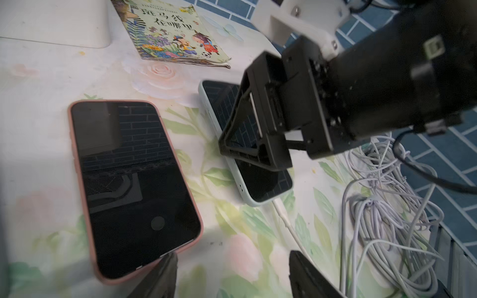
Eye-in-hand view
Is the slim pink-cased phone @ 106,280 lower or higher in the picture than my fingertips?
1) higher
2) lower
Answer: 2
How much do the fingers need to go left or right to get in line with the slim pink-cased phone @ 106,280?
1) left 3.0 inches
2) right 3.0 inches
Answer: 1
